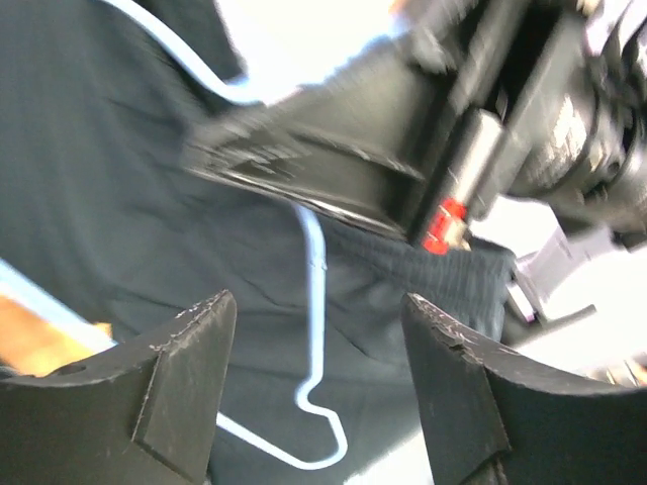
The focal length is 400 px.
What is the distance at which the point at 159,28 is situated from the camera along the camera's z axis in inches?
9.22

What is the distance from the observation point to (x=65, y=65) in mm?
264

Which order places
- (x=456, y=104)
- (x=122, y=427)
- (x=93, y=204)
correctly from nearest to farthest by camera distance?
(x=122, y=427) < (x=456, y=104) < (x=93, y=204)

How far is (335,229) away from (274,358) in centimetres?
13.1

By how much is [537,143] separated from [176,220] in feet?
0.772

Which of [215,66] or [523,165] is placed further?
[215,66]

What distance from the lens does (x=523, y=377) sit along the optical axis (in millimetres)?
67

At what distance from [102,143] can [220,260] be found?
117mm

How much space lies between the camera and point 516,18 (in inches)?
4.44

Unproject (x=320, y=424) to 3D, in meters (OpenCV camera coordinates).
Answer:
(-0.004, 0.156, 0.343)

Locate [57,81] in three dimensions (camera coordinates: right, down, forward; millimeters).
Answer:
(-186, -115, 271)

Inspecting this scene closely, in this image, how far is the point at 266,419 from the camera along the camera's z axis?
350 millimetres

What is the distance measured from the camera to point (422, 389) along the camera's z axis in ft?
0.389

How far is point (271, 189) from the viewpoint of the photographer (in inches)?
5.29

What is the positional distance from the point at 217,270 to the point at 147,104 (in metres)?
0.122

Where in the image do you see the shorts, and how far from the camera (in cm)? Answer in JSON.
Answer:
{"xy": [121, 182], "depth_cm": 28.4}

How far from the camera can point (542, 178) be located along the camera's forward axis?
0.486 ft
